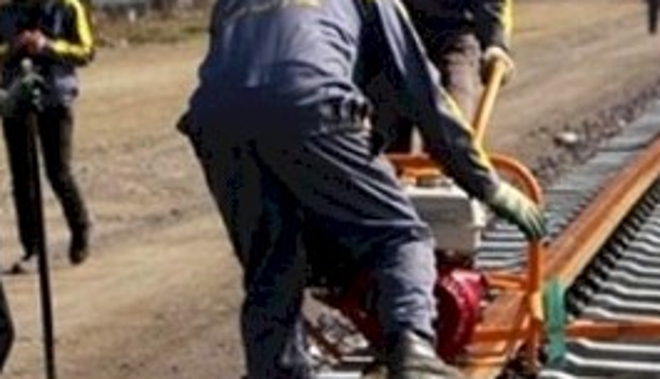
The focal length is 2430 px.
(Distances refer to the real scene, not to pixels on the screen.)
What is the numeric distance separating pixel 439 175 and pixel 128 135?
17.0 m

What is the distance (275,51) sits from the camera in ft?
19.1

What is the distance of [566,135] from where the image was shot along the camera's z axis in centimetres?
2203

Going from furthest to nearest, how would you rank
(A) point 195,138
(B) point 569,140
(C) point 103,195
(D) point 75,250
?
(B) point 569,140
(C) point 103,195
(D) point 75,250
(A) point 195,138

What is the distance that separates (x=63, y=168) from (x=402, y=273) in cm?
726

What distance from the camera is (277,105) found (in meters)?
5.76

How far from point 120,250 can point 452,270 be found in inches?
297

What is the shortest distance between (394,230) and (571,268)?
10.6ft

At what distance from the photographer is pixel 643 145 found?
16.9 metres

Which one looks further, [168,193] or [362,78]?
[168,193]

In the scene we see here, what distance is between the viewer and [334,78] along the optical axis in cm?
583

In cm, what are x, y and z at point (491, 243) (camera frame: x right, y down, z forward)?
(77, 25, 1150)

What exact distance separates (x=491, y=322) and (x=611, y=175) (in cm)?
722

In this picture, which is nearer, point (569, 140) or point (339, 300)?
point (339, 300)

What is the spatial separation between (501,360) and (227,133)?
5.01ft

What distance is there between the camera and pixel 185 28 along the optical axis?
50661 mm

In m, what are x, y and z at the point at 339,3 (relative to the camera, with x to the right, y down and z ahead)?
(0.02, -0.45, 5.95)

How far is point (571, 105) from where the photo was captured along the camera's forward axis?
27.9 metres

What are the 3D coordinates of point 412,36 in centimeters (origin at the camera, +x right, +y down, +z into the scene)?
(21, -39, 612)

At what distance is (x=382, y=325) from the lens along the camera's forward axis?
598cm

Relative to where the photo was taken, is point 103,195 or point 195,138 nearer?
point 195,138

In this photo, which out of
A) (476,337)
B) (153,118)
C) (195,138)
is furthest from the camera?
(153,118)

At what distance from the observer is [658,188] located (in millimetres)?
13690
